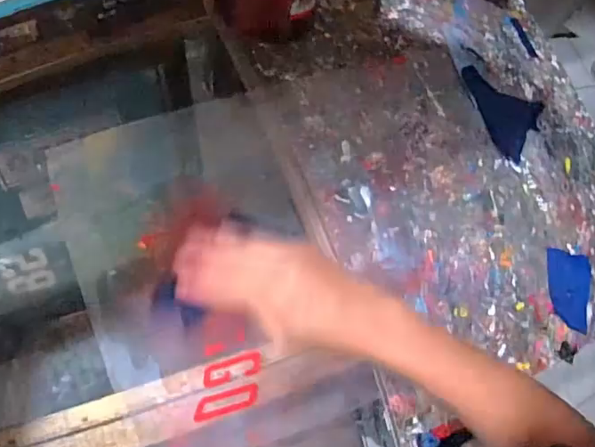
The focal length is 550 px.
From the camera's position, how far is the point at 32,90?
553mm

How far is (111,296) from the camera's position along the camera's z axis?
43.7 centimetres

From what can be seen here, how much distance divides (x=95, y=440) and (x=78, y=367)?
66 millimetres

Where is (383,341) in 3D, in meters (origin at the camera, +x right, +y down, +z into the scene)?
(0.071, 0.088, 0.425)

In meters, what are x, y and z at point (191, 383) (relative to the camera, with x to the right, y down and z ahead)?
(-0.086, 0.134, 0.441)

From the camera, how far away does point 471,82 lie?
1.998 feet

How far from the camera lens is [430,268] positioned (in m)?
0.524

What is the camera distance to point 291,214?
0.508 meters

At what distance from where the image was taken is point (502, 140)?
1.955 ft

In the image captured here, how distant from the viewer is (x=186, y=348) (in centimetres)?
44.7

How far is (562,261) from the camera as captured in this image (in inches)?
22.35

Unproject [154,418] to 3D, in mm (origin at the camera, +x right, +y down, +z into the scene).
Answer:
(-115, 163, 428)

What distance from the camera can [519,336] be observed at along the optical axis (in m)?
0.529
